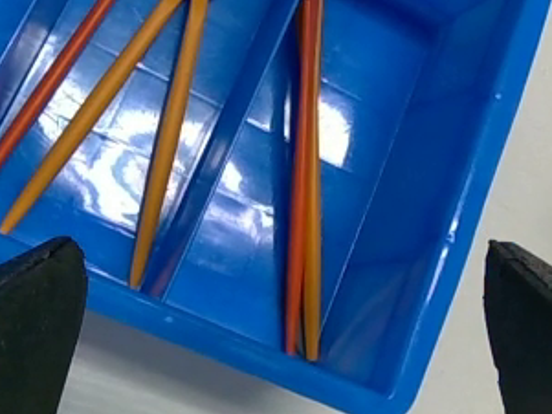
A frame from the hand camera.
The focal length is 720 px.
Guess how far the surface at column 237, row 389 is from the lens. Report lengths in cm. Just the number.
31.9
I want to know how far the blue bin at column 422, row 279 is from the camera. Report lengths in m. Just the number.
0.263
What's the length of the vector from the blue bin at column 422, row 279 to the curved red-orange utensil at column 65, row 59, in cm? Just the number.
16.9
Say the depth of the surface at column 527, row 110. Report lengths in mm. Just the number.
375
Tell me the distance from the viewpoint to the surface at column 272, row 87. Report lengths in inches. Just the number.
13.0
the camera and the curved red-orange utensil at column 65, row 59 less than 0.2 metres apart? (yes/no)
No.
